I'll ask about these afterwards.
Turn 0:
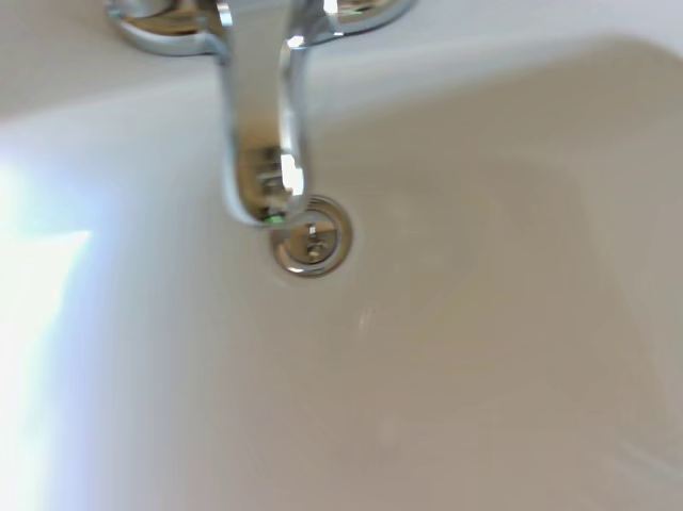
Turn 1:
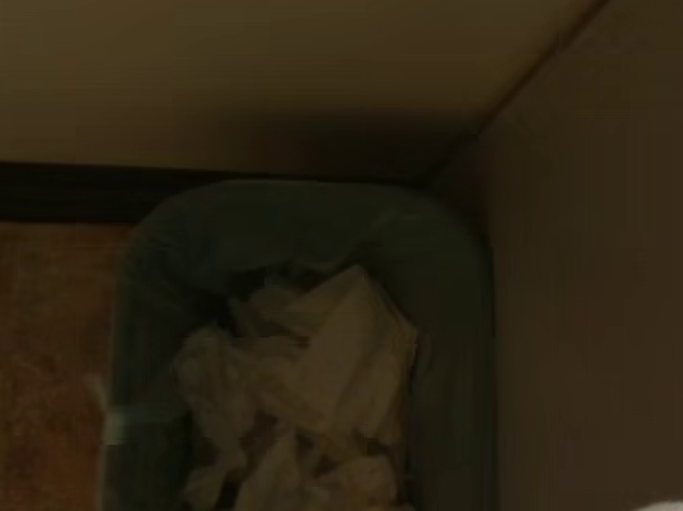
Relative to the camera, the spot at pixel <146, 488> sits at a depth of 70 cm.
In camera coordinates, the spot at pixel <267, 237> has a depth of 70 cm.
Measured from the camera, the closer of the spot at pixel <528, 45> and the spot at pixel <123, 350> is the spot at pixel <528, 45>.
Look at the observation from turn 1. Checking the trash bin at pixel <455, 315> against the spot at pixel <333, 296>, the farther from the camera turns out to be the spot at pixel <333, 296>.
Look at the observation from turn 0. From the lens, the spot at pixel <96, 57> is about 29 cm away.
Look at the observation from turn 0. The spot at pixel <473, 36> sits 30 cm from the camera.
